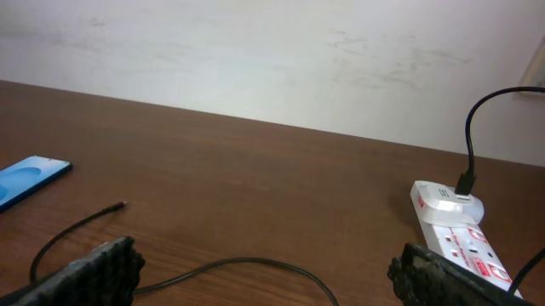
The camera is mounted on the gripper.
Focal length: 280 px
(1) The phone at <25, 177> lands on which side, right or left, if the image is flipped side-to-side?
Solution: right
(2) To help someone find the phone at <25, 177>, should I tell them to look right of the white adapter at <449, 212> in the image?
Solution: no
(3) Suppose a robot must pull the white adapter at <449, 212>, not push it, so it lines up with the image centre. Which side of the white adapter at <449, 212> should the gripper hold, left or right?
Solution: left
